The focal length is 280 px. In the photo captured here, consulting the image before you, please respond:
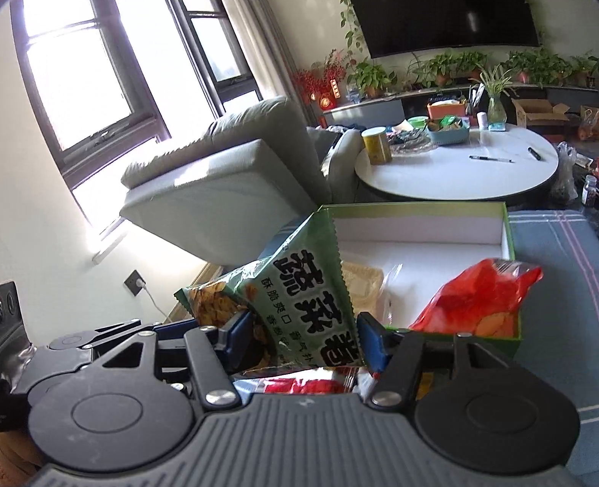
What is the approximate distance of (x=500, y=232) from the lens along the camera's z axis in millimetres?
312

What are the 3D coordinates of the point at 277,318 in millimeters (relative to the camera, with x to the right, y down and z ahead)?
(-10, 36, 133)

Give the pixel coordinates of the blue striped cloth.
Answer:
(555, 262)

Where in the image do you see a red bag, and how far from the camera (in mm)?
(476, 296), 178 mm

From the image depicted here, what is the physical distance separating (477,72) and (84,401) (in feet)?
8.445

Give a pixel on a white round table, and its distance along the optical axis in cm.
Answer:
(453, 175), 70.5 cm

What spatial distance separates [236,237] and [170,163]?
28.0 centimetres

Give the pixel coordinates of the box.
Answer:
(506, 228)

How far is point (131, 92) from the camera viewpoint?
1128 mm

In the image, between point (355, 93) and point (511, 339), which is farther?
point (355, 93)

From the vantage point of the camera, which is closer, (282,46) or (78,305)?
(78,305)

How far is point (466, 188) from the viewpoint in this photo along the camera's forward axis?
631 mm

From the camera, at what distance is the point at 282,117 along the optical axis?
579 mm

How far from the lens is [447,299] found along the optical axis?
0.571ft

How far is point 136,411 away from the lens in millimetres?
45

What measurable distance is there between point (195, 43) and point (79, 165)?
3.975 feet

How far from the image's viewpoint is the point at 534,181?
21.28 inches

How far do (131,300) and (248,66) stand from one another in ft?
6.698

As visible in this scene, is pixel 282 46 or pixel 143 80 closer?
pixel 143 80

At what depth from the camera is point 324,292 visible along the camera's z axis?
0.412 ft

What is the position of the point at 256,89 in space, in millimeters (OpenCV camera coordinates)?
(-379, -1337, 2185)
